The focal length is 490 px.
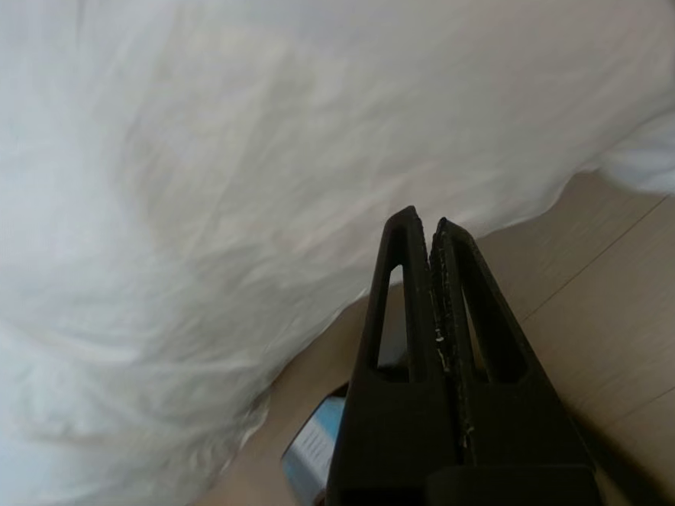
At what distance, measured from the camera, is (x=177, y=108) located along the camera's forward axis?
0.687 feet

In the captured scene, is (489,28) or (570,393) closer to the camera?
(489,28)

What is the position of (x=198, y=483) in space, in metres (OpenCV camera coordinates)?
(-0.260, 0.434, 0.957)

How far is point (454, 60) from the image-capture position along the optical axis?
0.601ft

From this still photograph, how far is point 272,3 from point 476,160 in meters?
0.107

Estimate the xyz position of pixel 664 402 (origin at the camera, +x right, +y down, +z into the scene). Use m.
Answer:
(0.486, 0.223, 0.675)

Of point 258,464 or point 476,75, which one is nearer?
point 476,75

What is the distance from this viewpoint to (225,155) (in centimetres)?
22.3

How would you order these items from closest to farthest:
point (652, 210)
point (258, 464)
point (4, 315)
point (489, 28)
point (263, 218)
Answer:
point (489, 28) → point (263, 218) → point (4, 315) → point (652, 210) → point (258, 464)

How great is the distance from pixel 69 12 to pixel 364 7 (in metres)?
0.105

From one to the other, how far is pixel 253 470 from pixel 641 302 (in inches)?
36.03

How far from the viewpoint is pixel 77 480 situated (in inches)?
28.48

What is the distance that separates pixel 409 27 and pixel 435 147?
0.184 ft

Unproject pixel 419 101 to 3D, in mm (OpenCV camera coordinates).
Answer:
(34, -62, 198)

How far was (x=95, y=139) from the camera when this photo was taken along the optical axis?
0.737 feet

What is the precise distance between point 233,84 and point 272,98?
0.016m

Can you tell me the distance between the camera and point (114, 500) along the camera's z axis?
847mm

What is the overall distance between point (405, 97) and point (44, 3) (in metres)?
0.133

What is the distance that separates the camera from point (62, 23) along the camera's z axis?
189mm

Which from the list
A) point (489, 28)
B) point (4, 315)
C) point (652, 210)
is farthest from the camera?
point (652, 210)

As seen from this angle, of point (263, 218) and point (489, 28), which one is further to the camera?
point (263, 218)

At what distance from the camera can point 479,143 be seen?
211 mm

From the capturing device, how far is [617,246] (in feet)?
2.149
